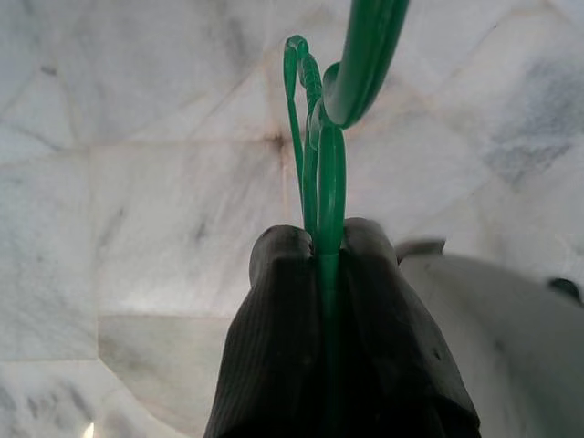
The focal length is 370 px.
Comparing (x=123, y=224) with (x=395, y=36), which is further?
(x=123, y=224)

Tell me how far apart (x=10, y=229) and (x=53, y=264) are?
10.1 cm

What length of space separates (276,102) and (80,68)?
365 millimetres

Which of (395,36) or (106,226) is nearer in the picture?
(395,36)

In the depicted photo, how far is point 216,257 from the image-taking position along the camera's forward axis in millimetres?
660

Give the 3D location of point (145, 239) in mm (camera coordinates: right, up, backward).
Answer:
(-271, -40, -666)

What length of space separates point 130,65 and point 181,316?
0.461 metres

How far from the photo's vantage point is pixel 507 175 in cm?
60.7

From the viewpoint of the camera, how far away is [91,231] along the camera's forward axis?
0.674 metres

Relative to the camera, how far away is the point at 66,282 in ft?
2.243

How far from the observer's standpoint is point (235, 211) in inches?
25.62

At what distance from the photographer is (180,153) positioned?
25.82 inches

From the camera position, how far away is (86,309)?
0.682 meters

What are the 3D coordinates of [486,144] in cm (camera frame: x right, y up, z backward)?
(31.9, 12.2, -61.1)

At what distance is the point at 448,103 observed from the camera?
2.024 feet

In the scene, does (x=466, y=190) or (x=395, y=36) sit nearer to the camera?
(x=395, y=36)

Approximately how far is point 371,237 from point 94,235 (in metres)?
0.712
